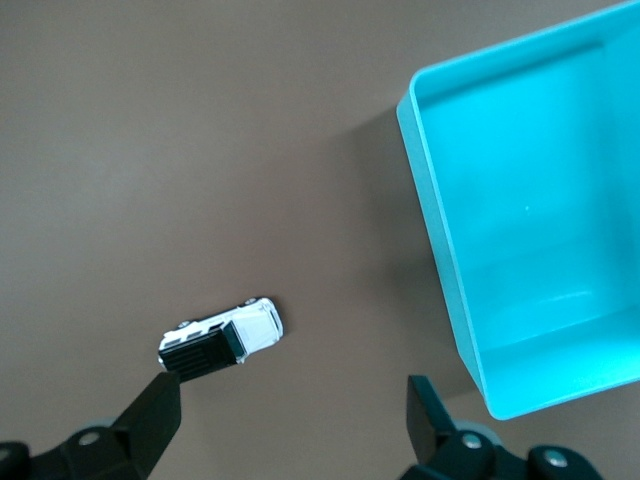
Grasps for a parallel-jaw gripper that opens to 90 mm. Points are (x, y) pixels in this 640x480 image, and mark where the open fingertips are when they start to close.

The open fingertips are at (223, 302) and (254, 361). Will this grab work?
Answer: Yes

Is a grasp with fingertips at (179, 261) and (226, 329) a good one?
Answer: No

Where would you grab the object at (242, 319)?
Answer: [[207, 300], [234, 373]]

